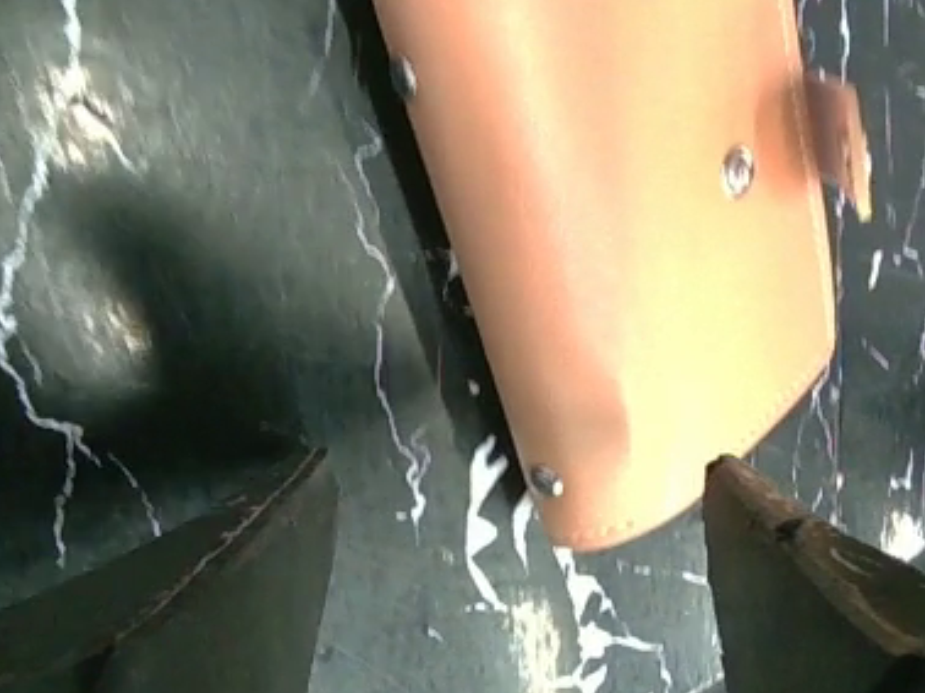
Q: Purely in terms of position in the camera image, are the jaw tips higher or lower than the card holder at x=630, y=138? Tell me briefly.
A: The jaw tips are lower in the camera image.
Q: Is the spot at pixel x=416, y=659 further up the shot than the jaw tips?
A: No.
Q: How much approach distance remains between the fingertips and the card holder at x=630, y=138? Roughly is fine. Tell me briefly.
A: Roughly 4 cm.
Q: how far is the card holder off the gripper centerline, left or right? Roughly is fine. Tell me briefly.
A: 2 cm to the right, more or less.
